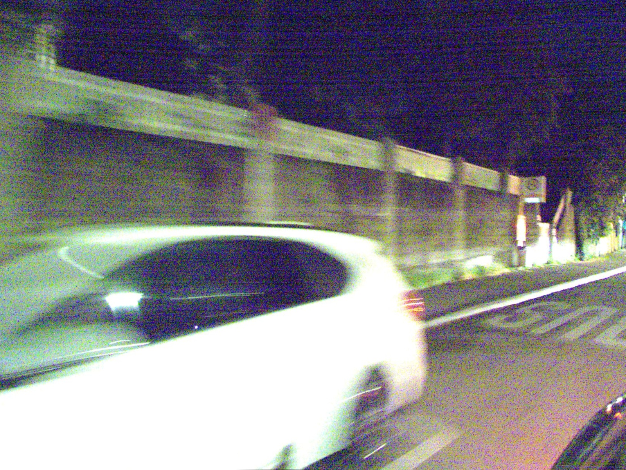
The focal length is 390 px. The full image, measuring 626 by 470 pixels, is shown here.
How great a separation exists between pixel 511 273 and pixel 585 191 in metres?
13.3

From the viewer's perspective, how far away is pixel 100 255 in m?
1.61

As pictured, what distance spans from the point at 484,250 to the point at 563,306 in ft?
14.4

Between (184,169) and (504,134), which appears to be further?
(504,134)

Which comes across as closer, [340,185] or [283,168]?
[283,168]

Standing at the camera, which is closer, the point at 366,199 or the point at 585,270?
the point at 366,199

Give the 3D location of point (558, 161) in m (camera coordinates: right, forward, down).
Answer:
(14.12, 23.42, -4.07)

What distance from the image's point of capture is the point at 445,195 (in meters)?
11.2

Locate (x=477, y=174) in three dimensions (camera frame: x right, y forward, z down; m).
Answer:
(5.34, 13.10, -1.93)

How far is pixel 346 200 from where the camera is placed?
8.26 metres

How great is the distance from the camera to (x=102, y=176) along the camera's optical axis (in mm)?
4961

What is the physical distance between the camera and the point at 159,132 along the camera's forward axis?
564 centimetres

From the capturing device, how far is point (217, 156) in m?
6.14

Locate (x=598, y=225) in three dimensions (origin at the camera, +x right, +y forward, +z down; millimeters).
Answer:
(17689, 25439, -575)

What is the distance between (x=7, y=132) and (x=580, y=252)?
25628mm

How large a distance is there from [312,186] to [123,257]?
235 inches

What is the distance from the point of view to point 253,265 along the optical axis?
3112mm

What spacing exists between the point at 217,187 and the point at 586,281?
13344 mm

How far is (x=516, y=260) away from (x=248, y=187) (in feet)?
39.9

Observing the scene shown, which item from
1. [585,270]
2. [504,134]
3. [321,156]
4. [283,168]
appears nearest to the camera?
[283,168]

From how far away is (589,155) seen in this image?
2248 cm

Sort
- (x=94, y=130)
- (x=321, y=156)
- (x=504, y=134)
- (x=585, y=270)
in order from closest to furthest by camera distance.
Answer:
(x=94, y=130), (x=321, y=156), (x=504, y=134), (x=585, y=270)

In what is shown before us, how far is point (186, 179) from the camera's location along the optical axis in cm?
578
